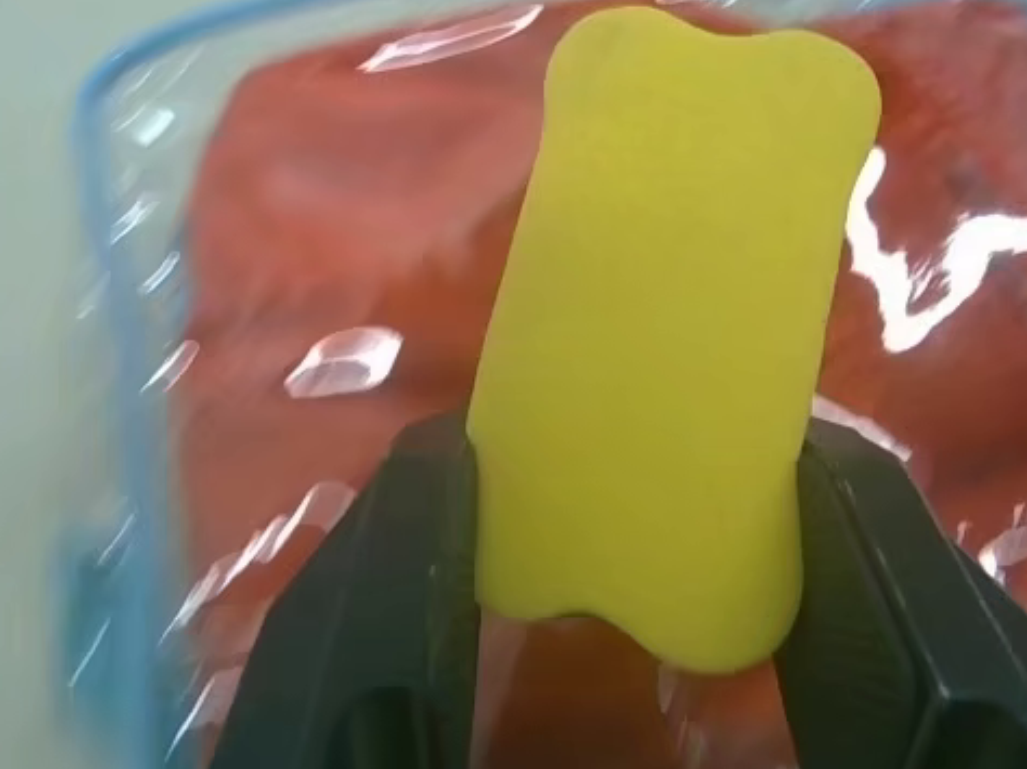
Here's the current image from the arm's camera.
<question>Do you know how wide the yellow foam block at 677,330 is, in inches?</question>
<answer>approx. 1.4 inches</answer>
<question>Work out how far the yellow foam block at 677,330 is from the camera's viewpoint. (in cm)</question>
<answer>approx. 8.7 centimetres</answer>
